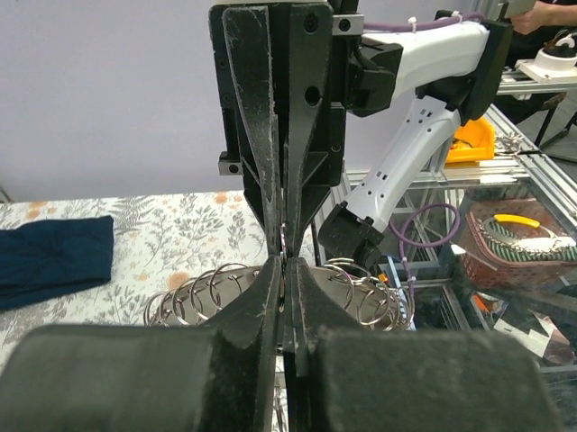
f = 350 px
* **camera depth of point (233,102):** 0.182m
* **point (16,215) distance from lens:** 0.752m
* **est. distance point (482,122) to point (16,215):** 1.086m
